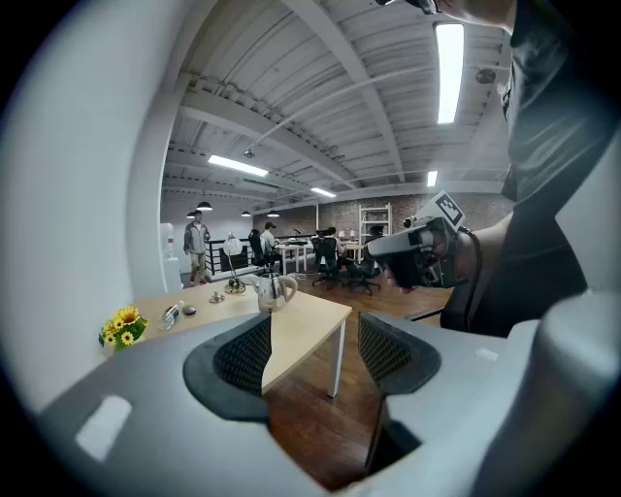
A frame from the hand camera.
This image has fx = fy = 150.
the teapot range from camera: 2.3 ft
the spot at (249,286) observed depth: 3.3 ft
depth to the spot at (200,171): 10.7 ft
